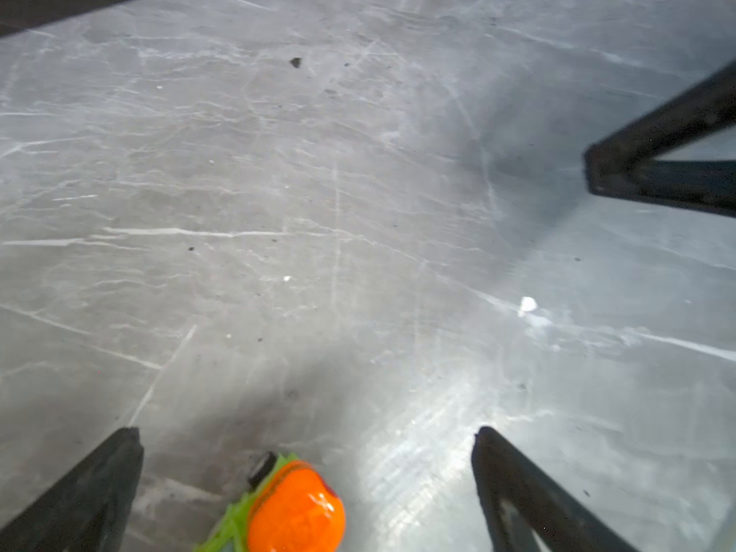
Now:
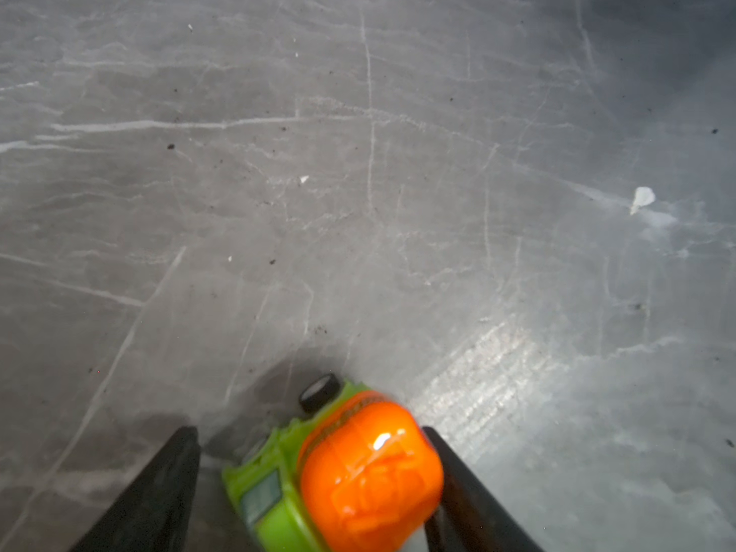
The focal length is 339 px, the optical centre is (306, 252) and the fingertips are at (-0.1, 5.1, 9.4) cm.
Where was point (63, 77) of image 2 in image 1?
[116, 192]
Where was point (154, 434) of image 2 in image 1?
[163, 472]
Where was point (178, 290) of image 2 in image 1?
[188, 358]
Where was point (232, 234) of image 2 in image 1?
[232, 317]
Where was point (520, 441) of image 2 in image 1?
[435, 486]
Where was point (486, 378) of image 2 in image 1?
[411, 436]
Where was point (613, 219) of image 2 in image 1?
[506, 319]
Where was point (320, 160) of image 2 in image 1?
[299, 265]
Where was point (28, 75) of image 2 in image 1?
[90, 189]
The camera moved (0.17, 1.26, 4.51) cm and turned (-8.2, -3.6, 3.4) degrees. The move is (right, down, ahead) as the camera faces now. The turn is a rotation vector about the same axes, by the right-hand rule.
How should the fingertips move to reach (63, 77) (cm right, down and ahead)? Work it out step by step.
In image 1: (116, 192)
Lens distortion: small
With the camera's turn undone = (116, 192) rotated by (8.2, 3.6, -3.4) degrees = (133, 154)
Shift in y = 154 - 77 = 77 px
Pixels from centre = 154 - 252 = -98 px
Depth = (focal length × move down - pixels from centre × move ahead) / shift = (339 × 1.26 - (-98) × 4.51) / 77 = (427.14 - (-441.98)) / 77 = 869.12 / 77 = 11.3 cm
Right of the camera ≈ -8.1 cm
Down from the camera ≈ -5.5 cm
From the fingertips = (right, down, depth) - fingertips = (-8.1, -5.5, 11.3) - (-0.1, 5.1, 9.4) = (-8.0, -10.6, 1.9) cm
Between the fingers? no
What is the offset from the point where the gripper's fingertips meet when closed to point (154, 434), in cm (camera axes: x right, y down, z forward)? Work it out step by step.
In image 1: (163, 472)
Lens distortion: small
With the camera's turn undone = (163, 472) rotated by (8.2, 3.6, -3.4) degrees = (208, 411)
Shift in x = 208 - 154 = 54 px
Pixels from centre = 208 - 306 = -98 px
Depth = (focal length × move right - pixels from centre × move ahead) / shift = (339 × 0.17 - (-98) × 4.51) / 54 = (57.63 - (-441.98)) / 54 = 499.61 / 54 = 9.3 cm
Right of the camera ≈ -4.1 cm
Down from the camera ≈ 4.7 cm
From the fingertips = (right, down, depth) - fingertips = (-4.1, 4.7, 9.3) - (-0.1, 5.1, 9.4) = (-4.0, -0.4, -0.1) cm
Between the fingers? maybe
